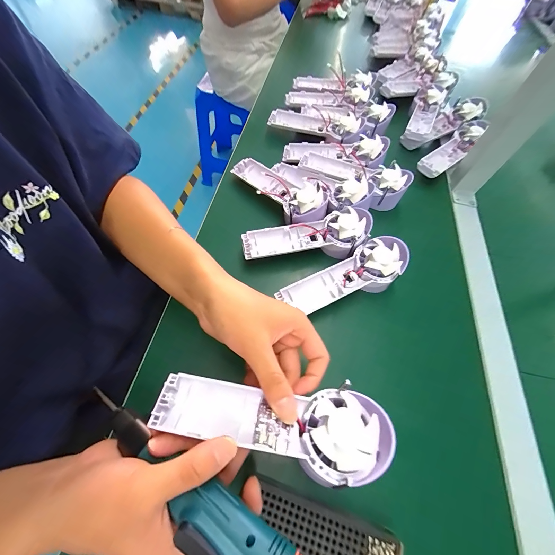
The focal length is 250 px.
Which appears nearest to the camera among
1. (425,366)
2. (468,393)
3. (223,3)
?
(468,393)

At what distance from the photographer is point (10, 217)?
200mm

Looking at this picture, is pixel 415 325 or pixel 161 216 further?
pixel 415 325

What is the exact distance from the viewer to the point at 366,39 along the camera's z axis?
0.779m

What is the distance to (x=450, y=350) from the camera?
452 millimetres

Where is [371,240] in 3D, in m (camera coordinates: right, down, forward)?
(0.125, -0.049, 0.338)

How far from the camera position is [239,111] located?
3.520 ft

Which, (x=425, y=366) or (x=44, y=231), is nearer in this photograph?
(x=44, y=231)

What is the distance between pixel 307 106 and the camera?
19.38 inches

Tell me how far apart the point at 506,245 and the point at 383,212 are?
46.38 inches

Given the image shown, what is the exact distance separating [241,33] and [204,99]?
34.8cm

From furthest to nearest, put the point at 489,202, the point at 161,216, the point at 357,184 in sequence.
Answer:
the point at 489,202
the point at 357,184
the point at 161,216

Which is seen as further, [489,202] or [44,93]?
[489,202]

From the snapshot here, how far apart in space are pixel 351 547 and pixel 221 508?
0.138 m

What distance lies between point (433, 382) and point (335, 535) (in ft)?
1.126

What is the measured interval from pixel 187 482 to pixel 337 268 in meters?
0.260

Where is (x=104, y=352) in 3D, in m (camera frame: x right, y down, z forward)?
(-0.201, 0.088, 0.294)

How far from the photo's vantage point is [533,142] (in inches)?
31.91

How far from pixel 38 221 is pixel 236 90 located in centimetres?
103.7

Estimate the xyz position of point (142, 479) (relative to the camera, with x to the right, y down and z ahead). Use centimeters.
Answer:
(-8.5, 12.7, 15.9)

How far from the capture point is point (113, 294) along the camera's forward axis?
0.953 ft

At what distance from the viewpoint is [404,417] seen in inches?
19.15

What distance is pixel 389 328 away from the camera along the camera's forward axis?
0.535m
